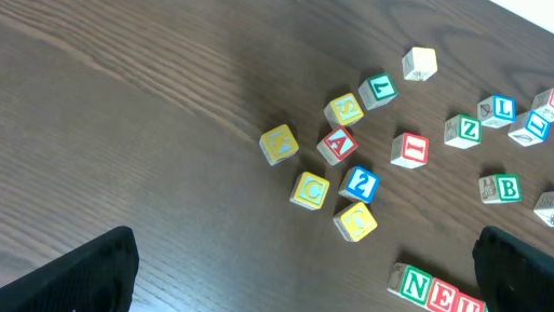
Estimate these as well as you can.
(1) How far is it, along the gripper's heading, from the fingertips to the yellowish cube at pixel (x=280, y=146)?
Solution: 9.6 in
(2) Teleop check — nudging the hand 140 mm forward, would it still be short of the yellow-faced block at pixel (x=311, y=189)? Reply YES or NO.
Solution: YES
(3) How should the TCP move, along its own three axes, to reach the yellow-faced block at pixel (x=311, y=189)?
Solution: right: 0.4 in; down: 5.7 in; forward: 8.6 in
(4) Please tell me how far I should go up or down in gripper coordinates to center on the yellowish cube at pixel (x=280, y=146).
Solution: down: 4.3 in
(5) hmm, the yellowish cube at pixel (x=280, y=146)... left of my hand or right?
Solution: left
